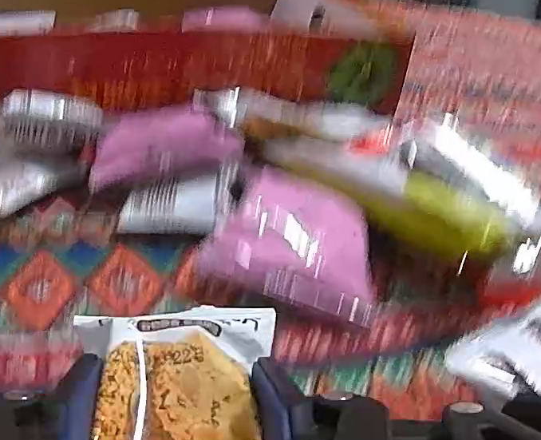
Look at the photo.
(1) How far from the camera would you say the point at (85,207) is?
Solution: 28.4 cm
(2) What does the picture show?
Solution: A gripper is near a packet with golden-brown contents, with pink, silver and yellow-green packets blurred behind it on a patterned cloth.
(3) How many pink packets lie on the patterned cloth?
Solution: Two.
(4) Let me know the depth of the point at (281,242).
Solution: 24.4 cm
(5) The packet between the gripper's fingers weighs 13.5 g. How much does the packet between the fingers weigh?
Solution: It weighs 13.5 g.
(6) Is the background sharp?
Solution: No, it's motion-blurred.
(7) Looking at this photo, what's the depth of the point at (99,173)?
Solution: 27.8 cm
